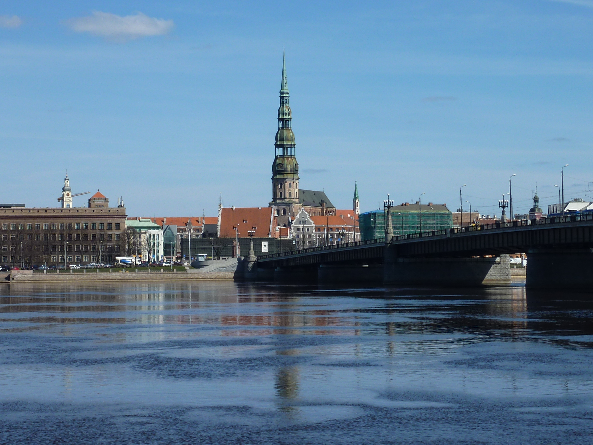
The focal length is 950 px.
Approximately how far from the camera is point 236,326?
2482 inches

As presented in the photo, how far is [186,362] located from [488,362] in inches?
512

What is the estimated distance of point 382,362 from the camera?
41.1 m

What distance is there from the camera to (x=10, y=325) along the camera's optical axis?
63991 millimetres

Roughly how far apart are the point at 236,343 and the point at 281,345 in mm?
2573

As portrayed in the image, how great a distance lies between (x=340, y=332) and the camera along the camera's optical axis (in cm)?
5741

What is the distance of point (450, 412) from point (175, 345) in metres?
23.8

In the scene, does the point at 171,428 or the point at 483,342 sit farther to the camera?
the point at 483,342

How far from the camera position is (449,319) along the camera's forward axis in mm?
66842

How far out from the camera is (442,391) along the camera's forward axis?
108ft

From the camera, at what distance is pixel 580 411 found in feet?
93.7

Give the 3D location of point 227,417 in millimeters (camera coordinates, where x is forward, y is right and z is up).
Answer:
(27961, -2029, -5719)

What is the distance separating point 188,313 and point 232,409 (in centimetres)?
5035

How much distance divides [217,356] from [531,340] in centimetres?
1706

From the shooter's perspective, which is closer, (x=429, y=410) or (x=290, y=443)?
(x=290, y=443)

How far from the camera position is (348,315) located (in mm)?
72461

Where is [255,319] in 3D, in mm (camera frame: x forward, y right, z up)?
(70482, -3064, -7155)

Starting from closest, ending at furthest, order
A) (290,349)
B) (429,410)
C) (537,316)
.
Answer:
(429,410)
(290,349)
(537,316)

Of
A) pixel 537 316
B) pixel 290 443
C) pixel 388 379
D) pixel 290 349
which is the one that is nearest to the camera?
pixel 290 443

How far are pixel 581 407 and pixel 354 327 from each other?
31681mm

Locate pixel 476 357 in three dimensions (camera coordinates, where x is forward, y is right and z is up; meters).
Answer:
(42.85, 7.95, -6.00)

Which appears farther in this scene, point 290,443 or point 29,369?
point 29,369

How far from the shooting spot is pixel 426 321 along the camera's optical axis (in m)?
64.8
